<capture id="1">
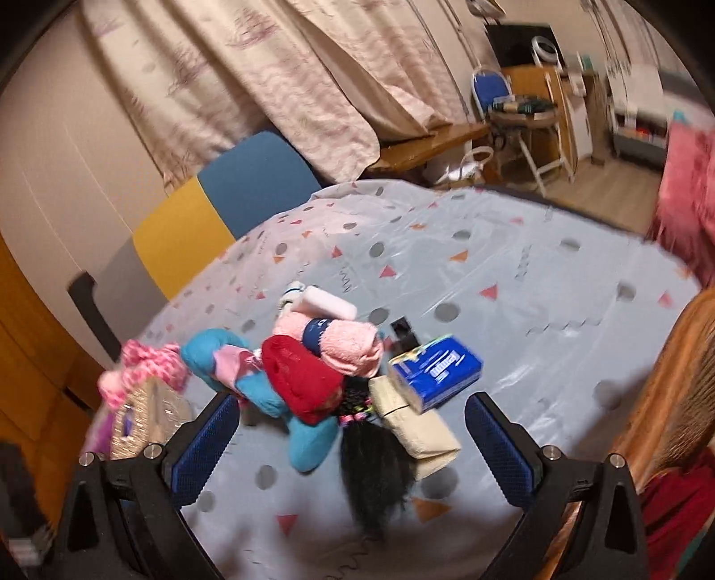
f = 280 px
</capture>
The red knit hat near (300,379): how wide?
~0.050 meters
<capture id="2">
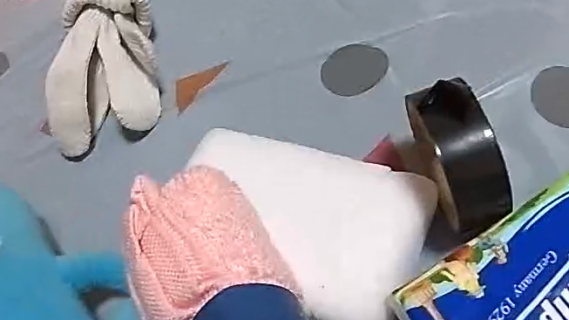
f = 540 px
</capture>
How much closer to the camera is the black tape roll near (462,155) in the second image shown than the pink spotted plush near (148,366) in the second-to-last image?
0.256 meters
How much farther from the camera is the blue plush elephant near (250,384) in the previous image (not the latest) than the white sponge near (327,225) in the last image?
0.067 meters
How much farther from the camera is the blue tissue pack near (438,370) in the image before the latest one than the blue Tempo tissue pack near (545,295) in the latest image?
0.087 meters
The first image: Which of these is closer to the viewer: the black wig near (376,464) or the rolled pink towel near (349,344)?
the black wig
